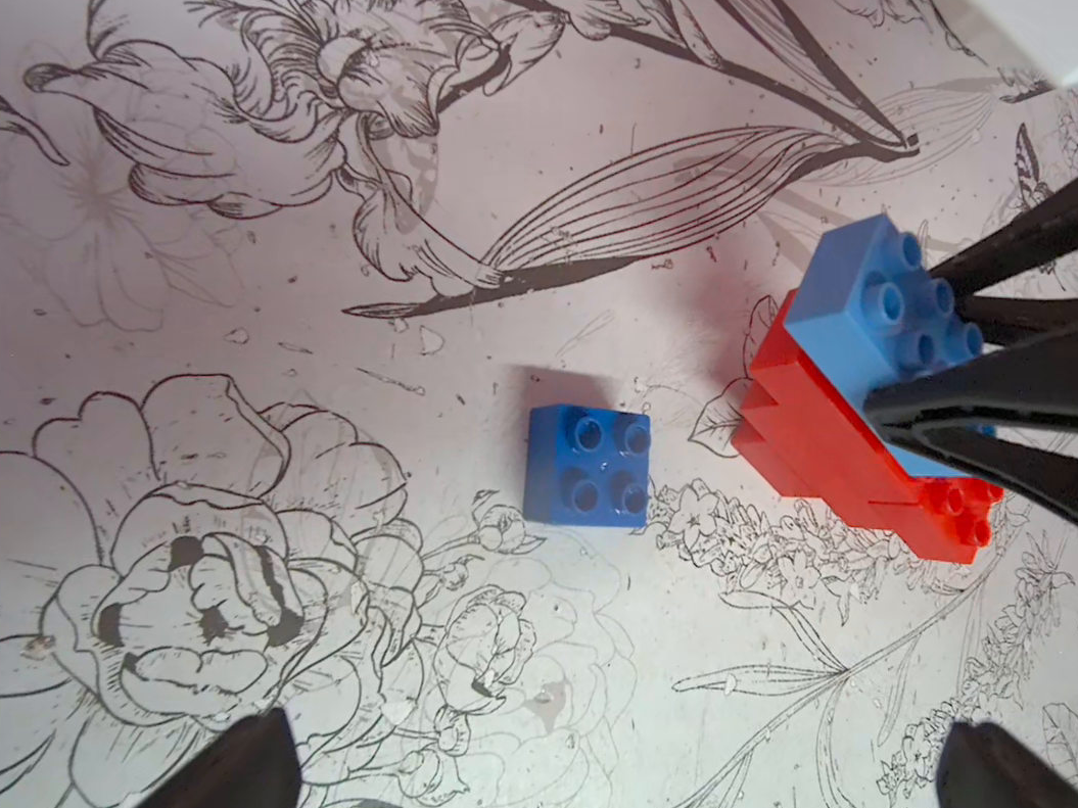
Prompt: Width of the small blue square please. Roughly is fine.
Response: roughly 4 centimeters

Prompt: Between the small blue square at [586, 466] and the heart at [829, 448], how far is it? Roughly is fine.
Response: roughly 8 centimeters

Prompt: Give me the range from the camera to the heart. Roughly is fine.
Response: roughly 21 centimeters

